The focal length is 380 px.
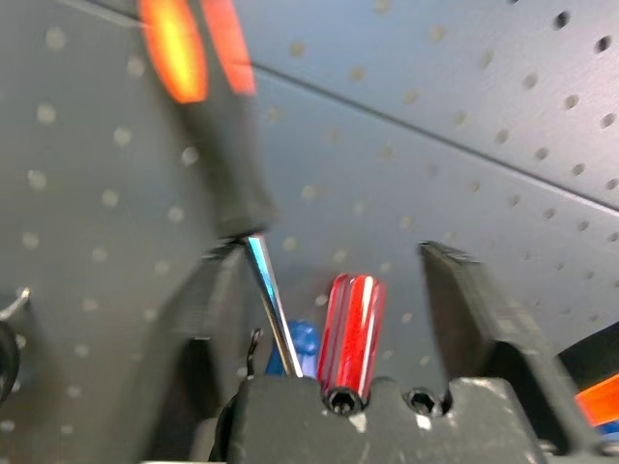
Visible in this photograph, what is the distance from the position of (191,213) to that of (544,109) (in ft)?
0.519

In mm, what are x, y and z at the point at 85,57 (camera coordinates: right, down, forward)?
(-73, -57, 125)

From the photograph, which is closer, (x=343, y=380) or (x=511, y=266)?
(x=343, y=380)

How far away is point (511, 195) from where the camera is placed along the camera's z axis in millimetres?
182

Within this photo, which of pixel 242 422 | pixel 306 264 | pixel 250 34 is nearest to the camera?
pixel 242 422

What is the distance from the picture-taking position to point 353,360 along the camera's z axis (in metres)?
0.156

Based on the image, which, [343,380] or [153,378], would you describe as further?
[343,380]

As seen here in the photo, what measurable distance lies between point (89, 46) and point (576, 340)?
0.288 m

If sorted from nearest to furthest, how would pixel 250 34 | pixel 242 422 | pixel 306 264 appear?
1. pixel 242 422
2. pixel 250 34
3. pixel 306 264

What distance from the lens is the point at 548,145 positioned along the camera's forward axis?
0.574 ft

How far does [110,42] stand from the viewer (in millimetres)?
125

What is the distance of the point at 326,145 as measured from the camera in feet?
0.504

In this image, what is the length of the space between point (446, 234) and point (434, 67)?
7.5cm

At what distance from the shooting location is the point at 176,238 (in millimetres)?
155

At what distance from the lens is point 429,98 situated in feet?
0.508

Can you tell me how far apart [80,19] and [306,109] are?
3.09 inches

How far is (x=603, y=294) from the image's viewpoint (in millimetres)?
221

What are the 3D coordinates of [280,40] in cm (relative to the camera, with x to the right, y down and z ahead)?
(-1.0, -6.8, 13.6)

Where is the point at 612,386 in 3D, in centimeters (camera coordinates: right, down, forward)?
(15.5, 7.9, 19.4)

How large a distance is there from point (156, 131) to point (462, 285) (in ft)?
0.376

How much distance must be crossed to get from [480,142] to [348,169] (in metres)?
0.060

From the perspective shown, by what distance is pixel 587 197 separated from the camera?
0.191 m
